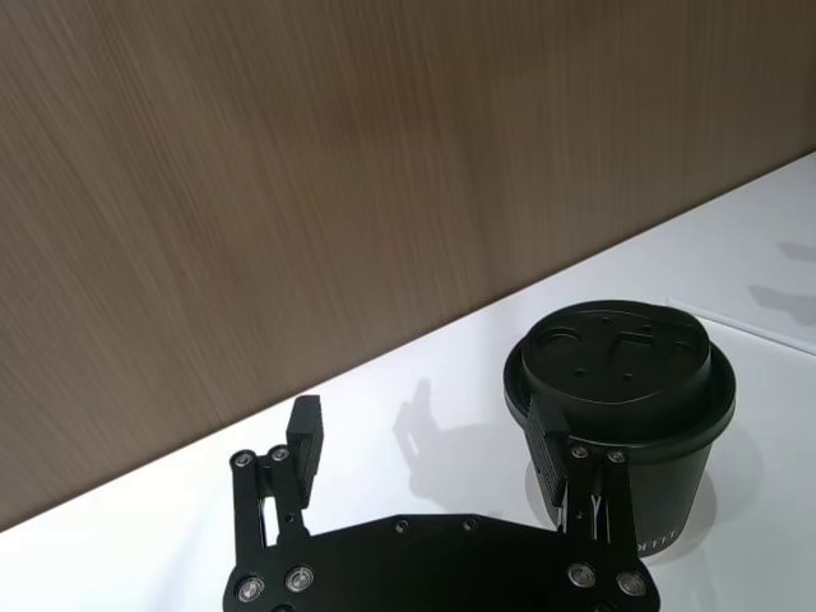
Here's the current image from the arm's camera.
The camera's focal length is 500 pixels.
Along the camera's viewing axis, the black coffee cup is 0.17 m out.
